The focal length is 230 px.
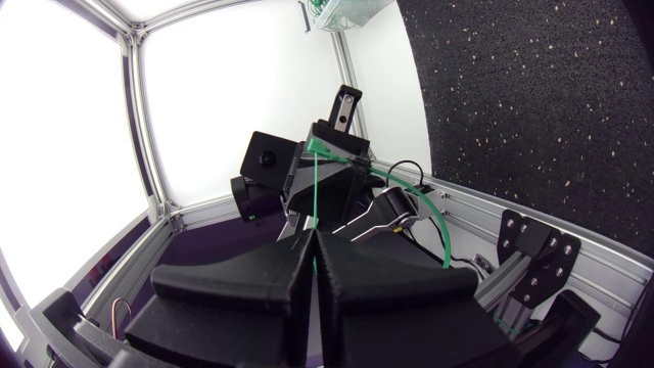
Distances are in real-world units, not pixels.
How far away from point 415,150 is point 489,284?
41.8cm

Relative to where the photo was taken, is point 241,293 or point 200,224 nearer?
point 241,293

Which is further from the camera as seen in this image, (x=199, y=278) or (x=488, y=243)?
(x=488, y=243)

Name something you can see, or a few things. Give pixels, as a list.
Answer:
- tie [316,199]

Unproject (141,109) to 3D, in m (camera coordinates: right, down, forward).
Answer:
(-0.602, -0.214, 0.606)

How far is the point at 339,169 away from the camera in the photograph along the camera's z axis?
113mm

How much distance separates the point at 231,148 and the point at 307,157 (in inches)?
25.44

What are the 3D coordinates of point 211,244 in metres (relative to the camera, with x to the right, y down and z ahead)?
(-1.405, 0.956, 2.739)

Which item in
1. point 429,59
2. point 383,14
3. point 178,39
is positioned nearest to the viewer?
point 429,59

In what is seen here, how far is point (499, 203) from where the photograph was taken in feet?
0.98

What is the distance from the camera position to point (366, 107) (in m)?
0.76

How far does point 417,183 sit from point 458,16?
38.8 centimetres

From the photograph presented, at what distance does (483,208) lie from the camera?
0.33 metres

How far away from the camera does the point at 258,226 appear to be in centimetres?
285.3

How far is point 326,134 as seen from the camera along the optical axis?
0.18 metres

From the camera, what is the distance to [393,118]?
24.22 inches

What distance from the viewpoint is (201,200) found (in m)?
0.74

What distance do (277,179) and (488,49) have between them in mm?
364
